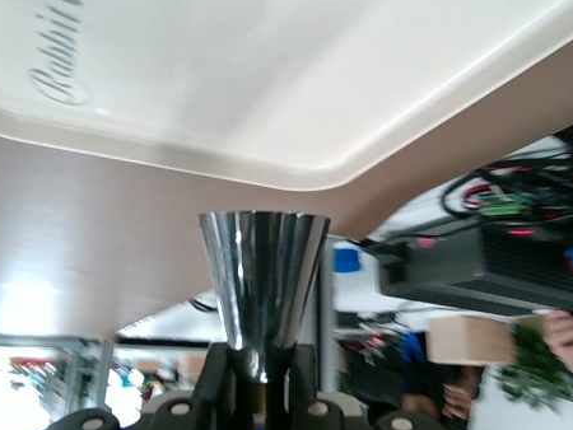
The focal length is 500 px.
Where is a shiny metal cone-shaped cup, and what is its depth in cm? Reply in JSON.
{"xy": [264, 253], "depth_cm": 13.7}
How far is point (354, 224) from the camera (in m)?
0.439
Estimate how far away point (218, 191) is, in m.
0.370
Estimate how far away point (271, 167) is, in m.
0.324
